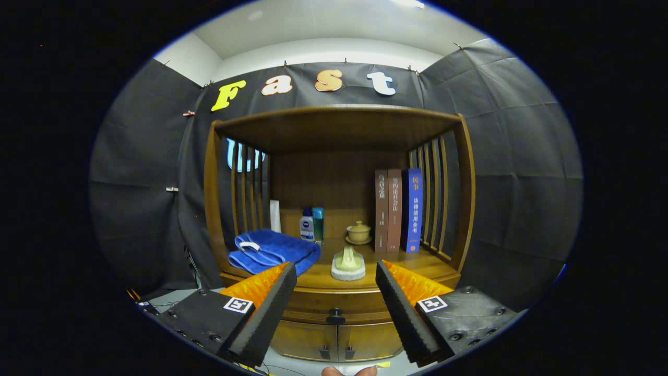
Input: Which is closest to the camera between the countertop seen at x=417, y=264 and the drawer seen at x=334, y=303?
Output: drawer
Input: Which is closest to the camera between the folded blue towel seen at x=274, y=250 and the surface at x=358, y=177?
Output: folded blue towel seen at x=274, y=250
Input: Which is closest to the camera between the wooden cabinet seen at x=339, y=209 and the small lidded cup seen at x=359, y=232?
Output: small lidded cup
Input: Which is closest to the camera between the surface at x=368, y=250 and the pale brush seen at x=348, y=264?
Output: pale brush seen at x=348, y=264
Input: Which is closest to the camera between the surface at x=261, y=244 and the surface at x=336, y=155?
Output: surface at x=261, y=244
Input: Which is closest to the camera between the surface at x=355, y=180 and the surface at x=381, y=173?
Output: surface at x=381, y=173
Input: How far back from the lens is the surface at x=434, y=208? (Unit: centimetres) Number only.
Output: 40.4
Input: Find the real distance, not the image one, between the wooden cabinet seen at x=339, y=209 and the pale brush seen at x=348, y=264. (Unit: centimetres) Number only.
Output: 30.2
